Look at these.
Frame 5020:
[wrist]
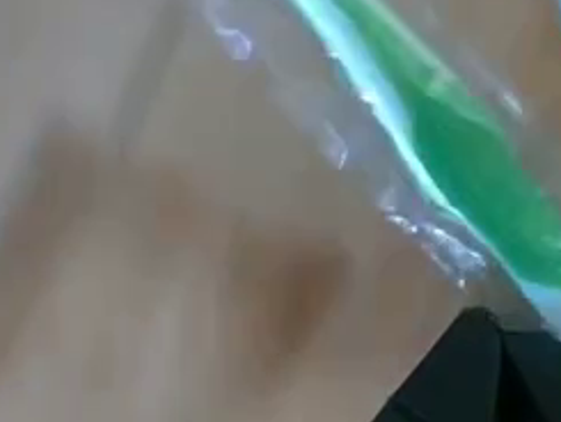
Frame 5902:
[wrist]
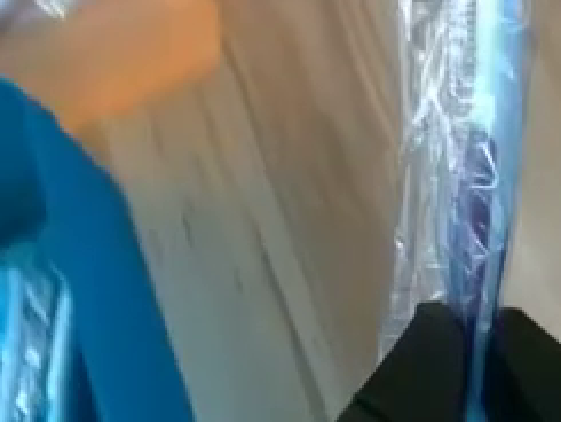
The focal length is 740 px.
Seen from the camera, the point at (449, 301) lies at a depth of 10 cm.
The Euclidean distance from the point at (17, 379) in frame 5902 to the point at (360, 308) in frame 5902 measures 13 cm.
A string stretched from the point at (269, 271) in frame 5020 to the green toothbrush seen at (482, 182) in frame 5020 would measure 3 cm.
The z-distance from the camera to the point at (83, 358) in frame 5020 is 10 cm.
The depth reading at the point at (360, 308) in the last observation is 26 cm.
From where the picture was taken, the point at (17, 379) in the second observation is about 28 cm away.
